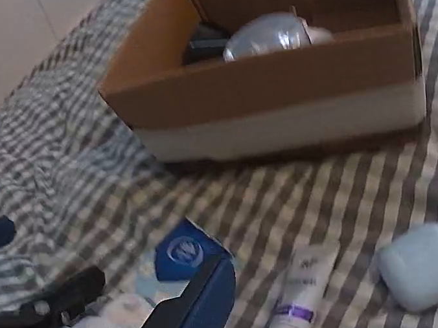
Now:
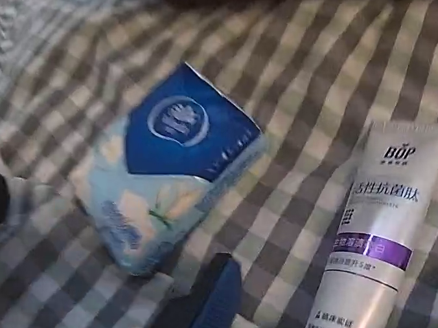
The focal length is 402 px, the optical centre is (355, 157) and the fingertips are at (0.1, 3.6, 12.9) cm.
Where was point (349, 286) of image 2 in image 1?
out of view
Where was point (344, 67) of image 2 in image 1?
[280, 213]
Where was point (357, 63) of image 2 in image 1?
[289, 209]
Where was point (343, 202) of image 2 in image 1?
[280, 292]
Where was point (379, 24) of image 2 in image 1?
[303, 181]
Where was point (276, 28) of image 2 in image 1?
[240, 191]
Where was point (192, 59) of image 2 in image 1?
[189, 213]
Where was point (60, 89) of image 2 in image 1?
[104, 230]
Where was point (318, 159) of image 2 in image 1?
[268, 270]
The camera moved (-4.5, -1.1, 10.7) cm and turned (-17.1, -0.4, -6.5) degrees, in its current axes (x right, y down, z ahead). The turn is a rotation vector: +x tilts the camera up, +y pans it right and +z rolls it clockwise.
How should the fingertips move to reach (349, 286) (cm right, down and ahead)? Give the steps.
In image 1: out of view, so can't triangulate
Depth by eye ≈ 11.5 cm
Right of the camera = (x - centre x) · depth / focal length = (349 - 355) · 11.5 / 402 = -0.2 cm
Down from the camera = (y - centre y) · depth / focal length = (286 - 157) · 11.5 / 402 = 3.7 cm
From the fingertips = (right, down, depth) - fingertips = (-0.2, 3.7, 11.5) - (0.1, 3.6, 12.9) = (-0.3, 0.1, -1.4) cm
Between the fingers? yes
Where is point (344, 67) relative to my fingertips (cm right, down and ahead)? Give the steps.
In image 1: (280, 213)
Lens distortion: small
With the camera's turn undone = (280, 213) rotated by (17.1, 0.4, 6.5) degrees = (283, 84)
Shift in x = 283 - 344 = -61 px
Pixels from centre = 283 - 355 = -72 px
Depth = (focal length · move right - pixels from centre · move ahead) / shift = (402 · (-4.5) - (-72) · 10.7) / (-61) = (-1809 - (-770.4)) / (-61) = -1038.6 / (-61) = 17.0 cm
Right of the camera = (x - centre x) · depth / focal length = (344 - 355) · 17.0 / 402 = -0.5 cm
Down from the camera = (y - centre y) · depth / focal length = (67 - 157) · 17.0 / 402 = -3.8 cm
From the fingertips = (right, down, depth) - fingertips = (-0.5, -3.8, 17.0) - (0.1, 3.6, 12.9) = (-0.6, -7.4, 4.1) cm
Between the fingers? no
